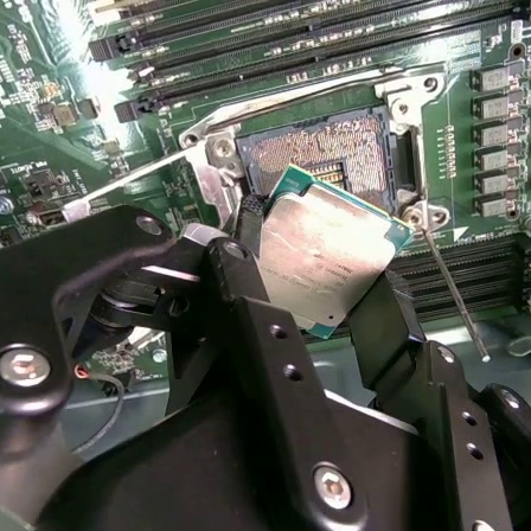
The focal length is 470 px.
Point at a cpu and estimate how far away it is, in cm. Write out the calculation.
Location: (324, 253)
Opposite edges: (261, 226), (371, 284)
Span in the image = √((371 − 261)² + (284 − 226)²) = 124 px
True span ≈ 4.2 cm
Depth = focal length × true span / span in the image = 470 × 4.2 / 124 = 15.9 cm
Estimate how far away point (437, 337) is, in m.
0.237
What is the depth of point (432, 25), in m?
0.164
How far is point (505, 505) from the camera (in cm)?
8.0
